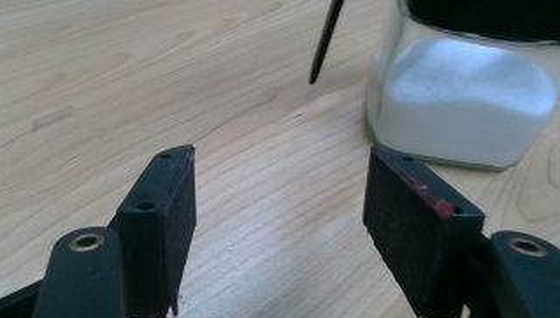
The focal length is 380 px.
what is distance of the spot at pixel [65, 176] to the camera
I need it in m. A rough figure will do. I'd say 0.17 metres.
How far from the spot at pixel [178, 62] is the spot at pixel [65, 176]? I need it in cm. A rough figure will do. My estimate is 11 centimetres.
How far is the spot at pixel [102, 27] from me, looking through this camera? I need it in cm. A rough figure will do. Approximately 27 centimetres.
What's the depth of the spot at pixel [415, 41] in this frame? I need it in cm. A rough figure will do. I'd say 15 centimetres.
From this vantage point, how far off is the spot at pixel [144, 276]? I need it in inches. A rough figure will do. 3 inches or so.
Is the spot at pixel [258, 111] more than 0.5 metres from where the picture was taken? no
